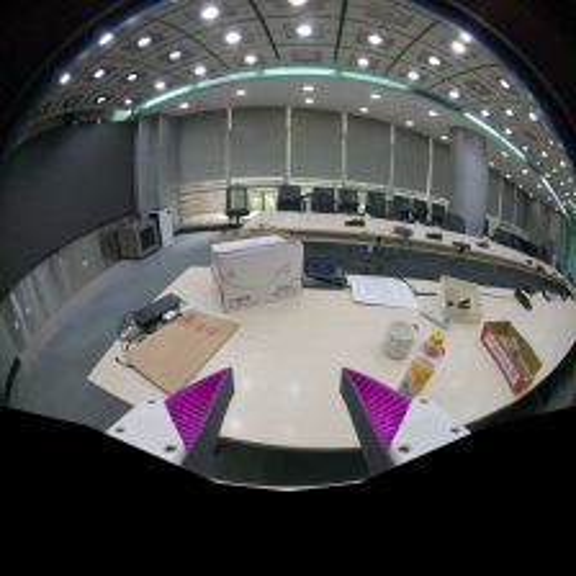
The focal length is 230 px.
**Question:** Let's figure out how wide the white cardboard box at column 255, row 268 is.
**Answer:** 32.0 centimetres wide.

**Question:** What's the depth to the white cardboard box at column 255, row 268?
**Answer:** Its depth is about 75.8 centimetres.

